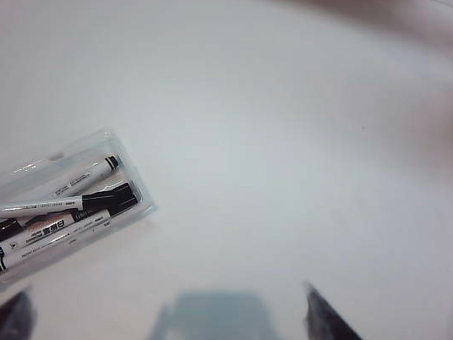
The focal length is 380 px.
1. Advance the TCP 500mm along its approach direction: would it remain short of the marker seen at (101,217)? (yes/no)
no
2. Identify whether the marker seen at (101,217) is left or right of the gripper in the image.
left
